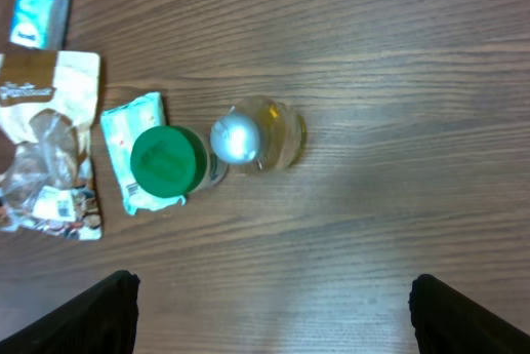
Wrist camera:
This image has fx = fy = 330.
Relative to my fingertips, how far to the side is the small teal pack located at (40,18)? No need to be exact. Left 28 cm
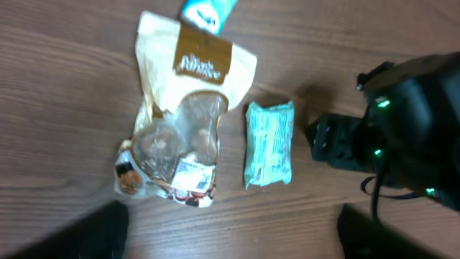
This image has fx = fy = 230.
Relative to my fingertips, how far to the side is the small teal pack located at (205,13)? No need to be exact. Left 3 cm
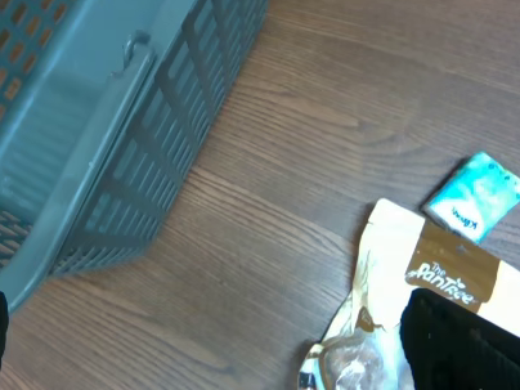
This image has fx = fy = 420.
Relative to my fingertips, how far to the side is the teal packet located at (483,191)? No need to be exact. Right 26 cm
